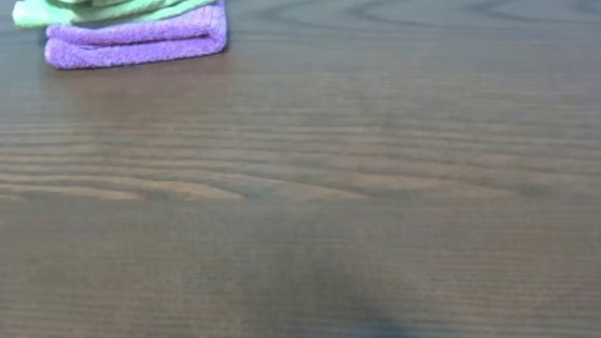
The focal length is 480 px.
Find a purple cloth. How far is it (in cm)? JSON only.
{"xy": [191, 36], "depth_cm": 40.5}
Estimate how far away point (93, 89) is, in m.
0.39
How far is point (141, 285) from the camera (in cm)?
24.7
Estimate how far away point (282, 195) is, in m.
0.29
